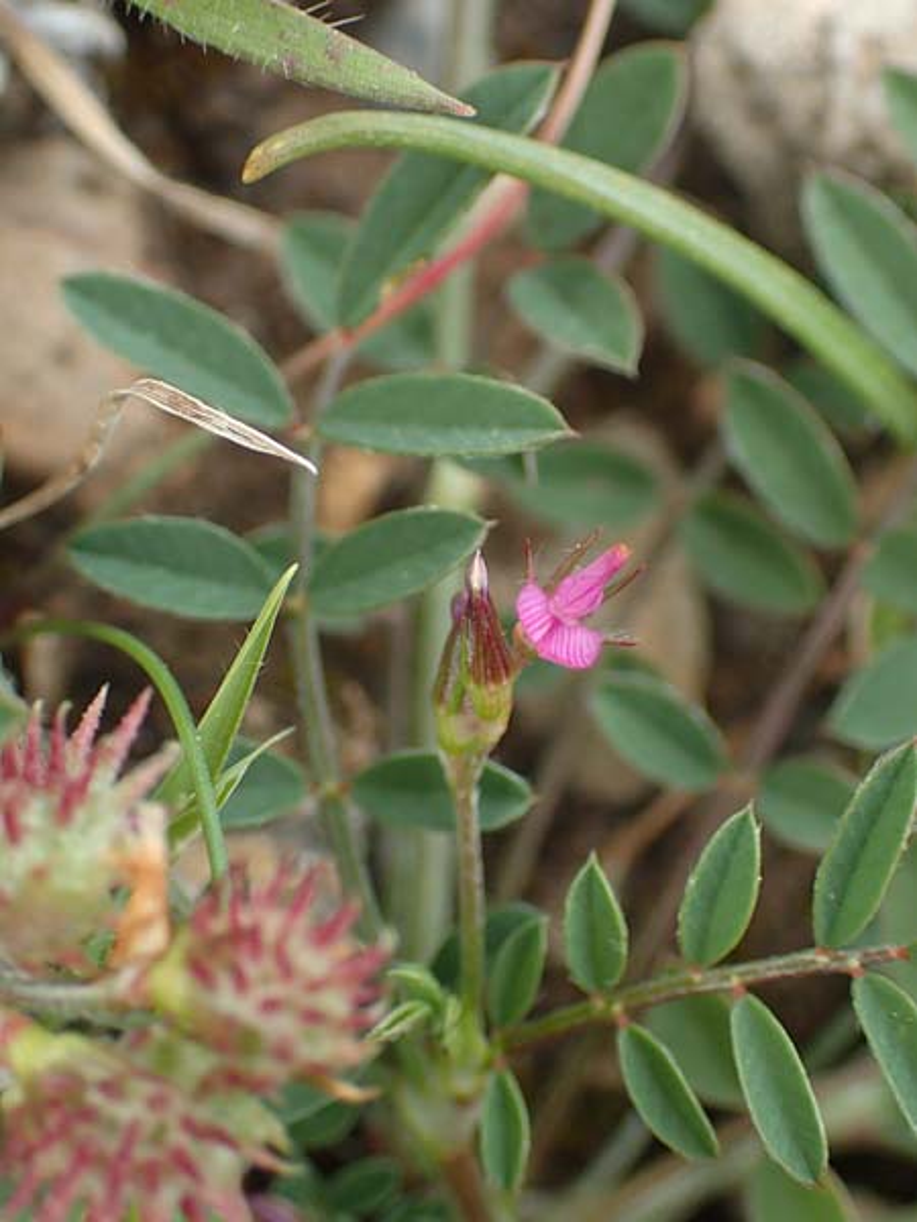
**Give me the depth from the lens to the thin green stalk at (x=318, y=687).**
11.4 centimetres

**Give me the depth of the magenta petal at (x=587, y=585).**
9.6 centimetres

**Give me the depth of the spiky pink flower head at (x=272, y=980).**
8.1 centimetres

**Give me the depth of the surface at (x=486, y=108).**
11.6 centimetres

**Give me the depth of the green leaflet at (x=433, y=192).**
11.7 centimetres

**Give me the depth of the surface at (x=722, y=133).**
15.2 centimetres

